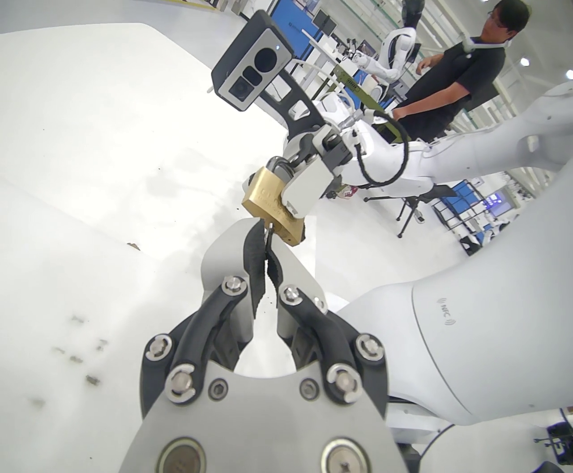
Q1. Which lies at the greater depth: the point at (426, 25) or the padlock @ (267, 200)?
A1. The point at (426, 25)

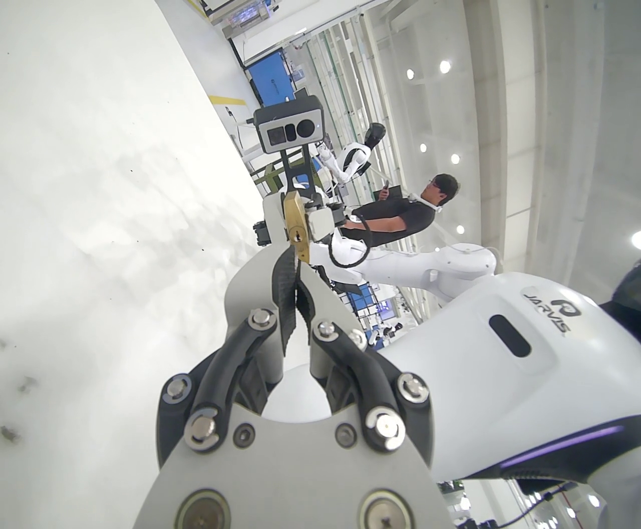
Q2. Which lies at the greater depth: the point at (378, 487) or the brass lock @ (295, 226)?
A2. The brass lock @ (295, 226)

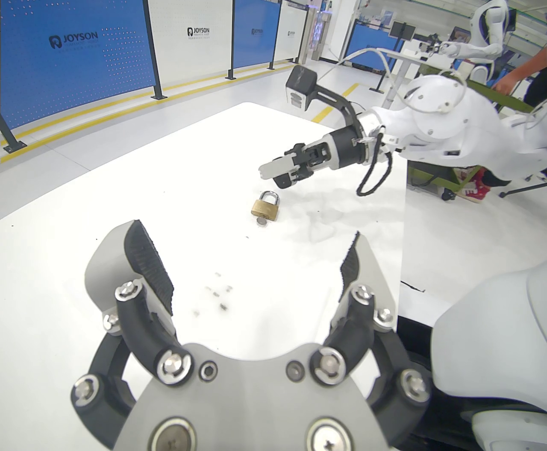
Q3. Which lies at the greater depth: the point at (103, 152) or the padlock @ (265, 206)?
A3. The point at (103, 152)

